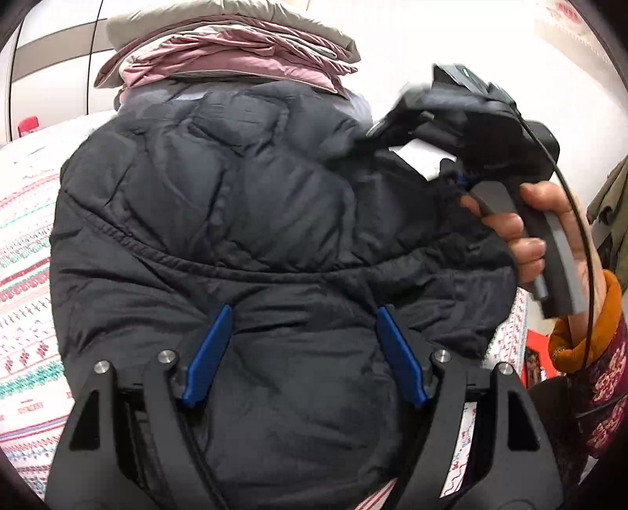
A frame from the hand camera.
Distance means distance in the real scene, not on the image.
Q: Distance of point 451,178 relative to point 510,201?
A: About 2.0 inches
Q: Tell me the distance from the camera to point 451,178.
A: About 6.0 inches
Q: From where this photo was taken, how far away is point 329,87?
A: About 25.4 inches
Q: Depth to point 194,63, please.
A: About 16.2 inches
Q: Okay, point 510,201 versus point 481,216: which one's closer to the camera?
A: Point 510,201
